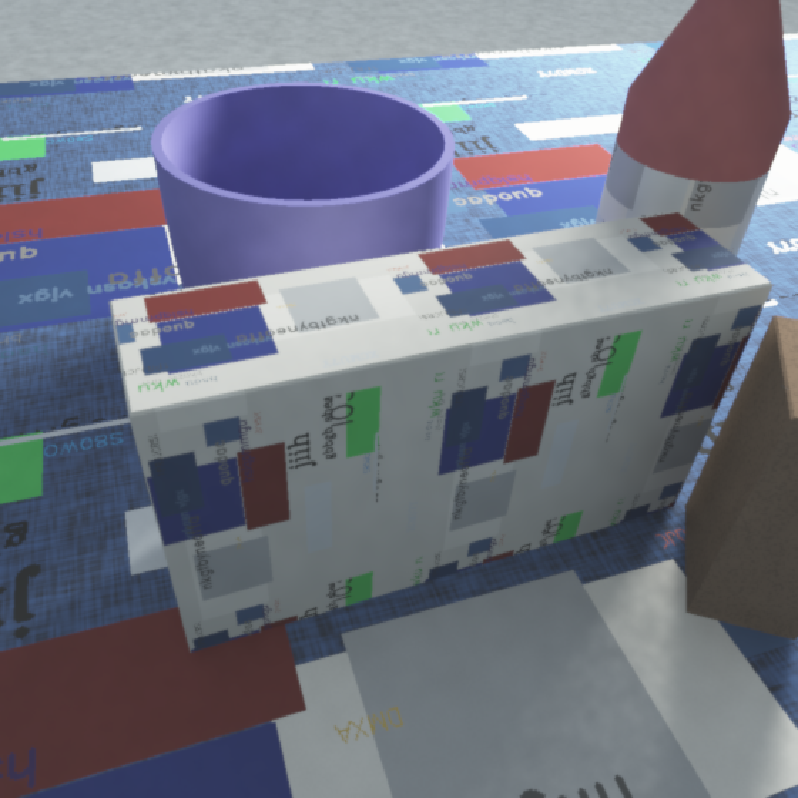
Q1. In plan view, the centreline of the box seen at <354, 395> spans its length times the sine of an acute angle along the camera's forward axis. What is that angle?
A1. 21°.

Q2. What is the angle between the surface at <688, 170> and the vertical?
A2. 0°.

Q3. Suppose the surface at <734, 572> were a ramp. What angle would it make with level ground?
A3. 90°.

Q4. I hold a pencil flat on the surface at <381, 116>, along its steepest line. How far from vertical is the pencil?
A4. 0°.

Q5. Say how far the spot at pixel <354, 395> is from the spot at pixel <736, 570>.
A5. 6 inches.

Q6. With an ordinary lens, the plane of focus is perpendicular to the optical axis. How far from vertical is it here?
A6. 42°.

